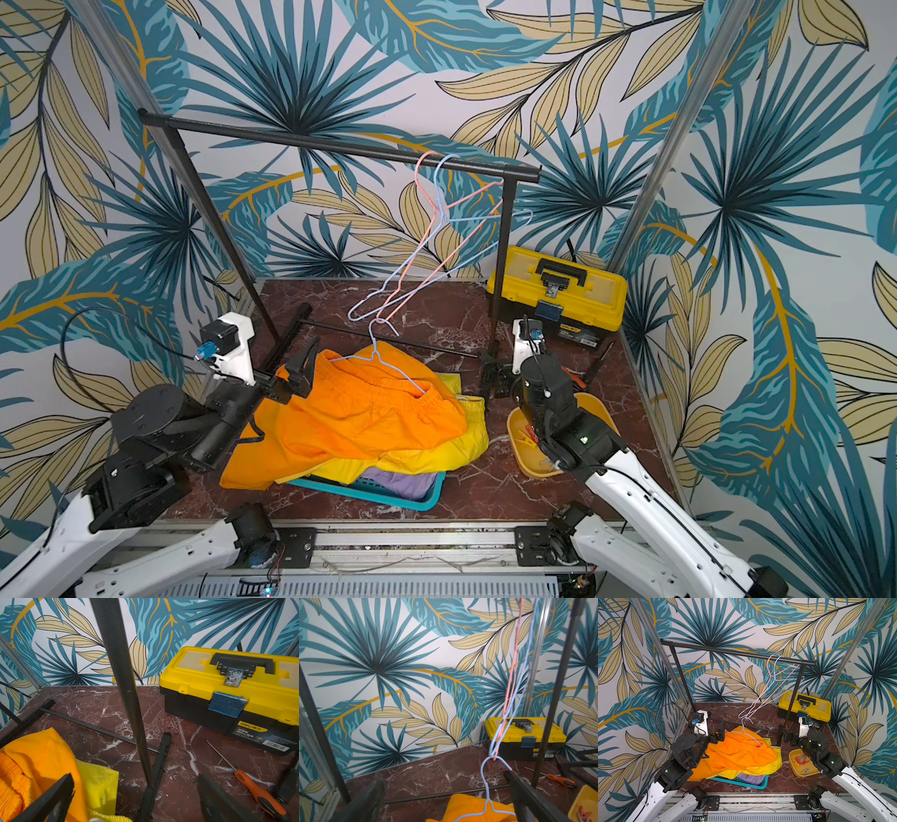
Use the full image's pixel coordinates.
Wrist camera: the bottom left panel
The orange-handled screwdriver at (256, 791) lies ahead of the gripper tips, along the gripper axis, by 0.110 m.
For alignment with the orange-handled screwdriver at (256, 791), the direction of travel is right.
